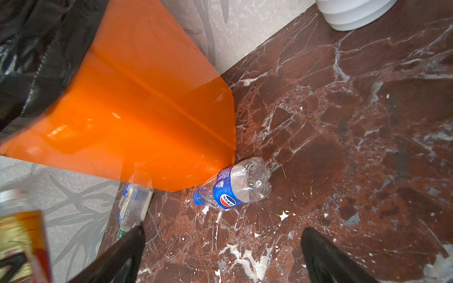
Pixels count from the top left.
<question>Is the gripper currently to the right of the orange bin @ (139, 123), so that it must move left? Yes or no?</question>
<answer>yes</answer>
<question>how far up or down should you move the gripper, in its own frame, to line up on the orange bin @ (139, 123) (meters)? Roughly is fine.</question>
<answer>0.02 meters up</answer>
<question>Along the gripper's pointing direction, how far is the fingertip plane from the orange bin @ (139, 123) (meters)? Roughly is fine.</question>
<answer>0.12 meters</answer>
